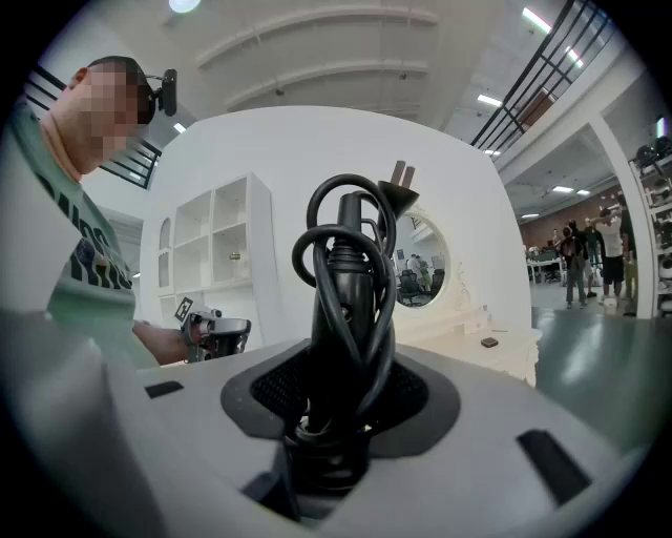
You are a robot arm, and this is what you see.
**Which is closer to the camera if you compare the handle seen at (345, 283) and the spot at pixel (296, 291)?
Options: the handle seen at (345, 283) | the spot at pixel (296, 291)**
the handle seen at (345, 283)

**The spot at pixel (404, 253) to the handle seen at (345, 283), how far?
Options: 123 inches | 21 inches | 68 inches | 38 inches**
38 inches

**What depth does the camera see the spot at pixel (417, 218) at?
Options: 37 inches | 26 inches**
37 inches

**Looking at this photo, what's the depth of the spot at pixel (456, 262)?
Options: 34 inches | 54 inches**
34 inches

